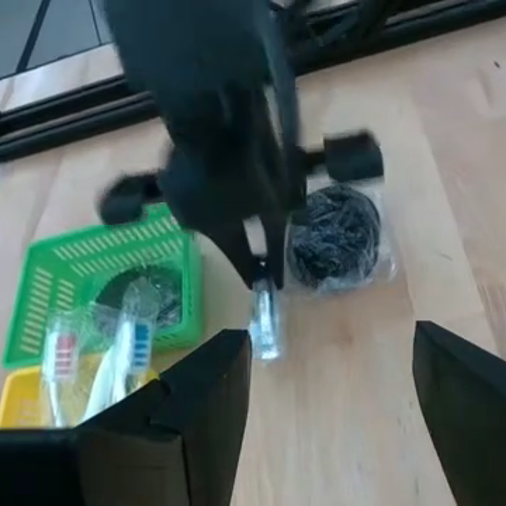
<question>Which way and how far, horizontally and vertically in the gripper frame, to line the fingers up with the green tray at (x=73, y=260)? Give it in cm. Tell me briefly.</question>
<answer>Shift 20.2 cm left and 8.6 cm down.</answer>
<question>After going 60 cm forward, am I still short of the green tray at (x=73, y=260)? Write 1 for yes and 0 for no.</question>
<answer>0</answer>
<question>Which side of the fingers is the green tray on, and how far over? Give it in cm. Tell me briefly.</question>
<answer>20.2 cm left.</answer>
